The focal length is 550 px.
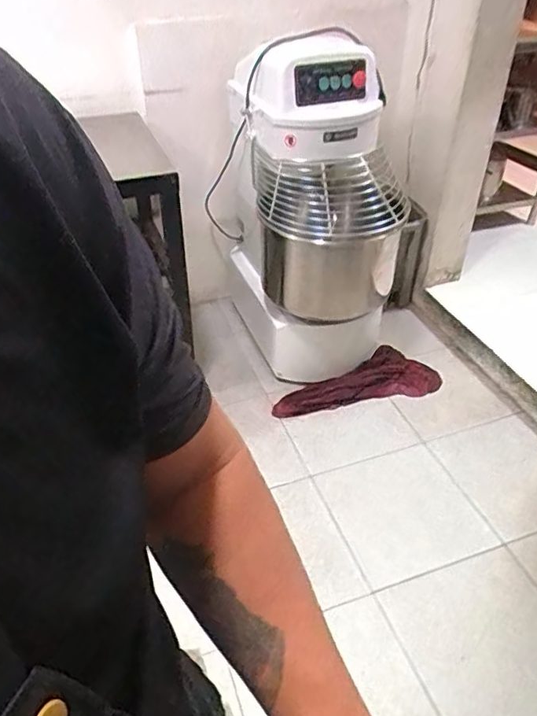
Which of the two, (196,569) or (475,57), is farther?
(475,57)

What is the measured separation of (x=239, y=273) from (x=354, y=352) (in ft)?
1.98

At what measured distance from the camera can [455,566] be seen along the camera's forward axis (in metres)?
1.41

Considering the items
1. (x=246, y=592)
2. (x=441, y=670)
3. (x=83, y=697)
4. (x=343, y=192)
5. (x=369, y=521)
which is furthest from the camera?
(x=343, y=192)

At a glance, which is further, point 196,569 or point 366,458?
point 366,458

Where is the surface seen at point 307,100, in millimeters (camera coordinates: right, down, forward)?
(106, -709, 1534)

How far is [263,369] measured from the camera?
83.27 inches

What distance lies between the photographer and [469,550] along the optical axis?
57.03 inches

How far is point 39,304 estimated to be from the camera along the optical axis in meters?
0.20

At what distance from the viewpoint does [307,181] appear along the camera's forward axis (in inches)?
62.93

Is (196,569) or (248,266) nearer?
(196,569)

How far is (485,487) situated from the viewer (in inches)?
63.03

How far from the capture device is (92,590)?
0.21 m

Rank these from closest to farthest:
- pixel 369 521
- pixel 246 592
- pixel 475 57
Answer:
pixel 246 592 → pixel 369 521 → pixel 475 57

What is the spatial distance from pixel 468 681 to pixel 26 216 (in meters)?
1.35

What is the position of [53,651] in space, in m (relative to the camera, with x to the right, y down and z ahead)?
(-0.077, 0.105, 0.191)

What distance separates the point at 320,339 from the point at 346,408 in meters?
0.25

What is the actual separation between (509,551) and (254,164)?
1.35 meters

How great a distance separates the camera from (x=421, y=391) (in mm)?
1914

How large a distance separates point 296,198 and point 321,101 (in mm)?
261

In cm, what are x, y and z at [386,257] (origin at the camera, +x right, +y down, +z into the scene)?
(37.1, -31.4, 173.8)

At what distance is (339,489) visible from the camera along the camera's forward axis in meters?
1.58

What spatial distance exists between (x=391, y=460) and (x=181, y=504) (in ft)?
4.67
